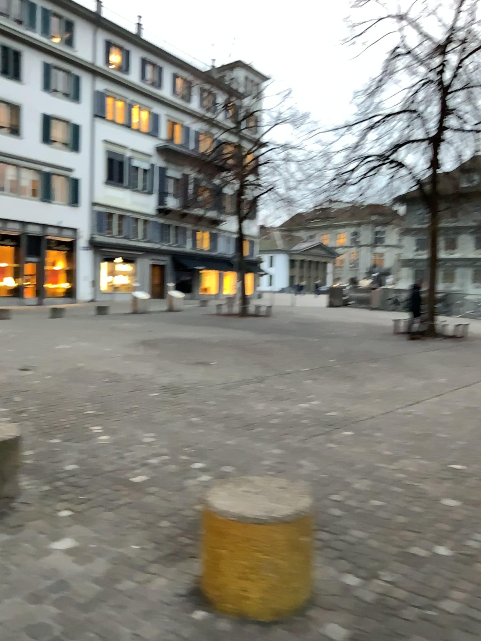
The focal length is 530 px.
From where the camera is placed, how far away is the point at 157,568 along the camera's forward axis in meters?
2.52

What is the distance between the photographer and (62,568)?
2.50 m

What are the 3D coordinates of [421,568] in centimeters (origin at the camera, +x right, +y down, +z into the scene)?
(87, 123, 258)

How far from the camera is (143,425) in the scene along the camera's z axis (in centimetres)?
488

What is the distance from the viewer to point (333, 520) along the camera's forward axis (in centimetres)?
310

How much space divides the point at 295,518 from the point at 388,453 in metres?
2.46

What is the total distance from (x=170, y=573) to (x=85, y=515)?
800 mm

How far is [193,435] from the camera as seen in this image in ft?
15.2

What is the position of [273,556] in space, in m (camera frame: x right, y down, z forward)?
(0.13, 0.93, 2.05)

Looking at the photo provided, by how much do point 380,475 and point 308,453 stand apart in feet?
2.12

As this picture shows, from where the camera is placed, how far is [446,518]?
3.16 m

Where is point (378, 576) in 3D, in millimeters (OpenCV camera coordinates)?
(648, 1225, 2496)

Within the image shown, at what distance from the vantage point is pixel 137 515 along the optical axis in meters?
3.07

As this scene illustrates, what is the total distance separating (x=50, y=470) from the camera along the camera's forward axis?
3.69 meters

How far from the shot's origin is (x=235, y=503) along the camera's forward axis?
2.30 meters
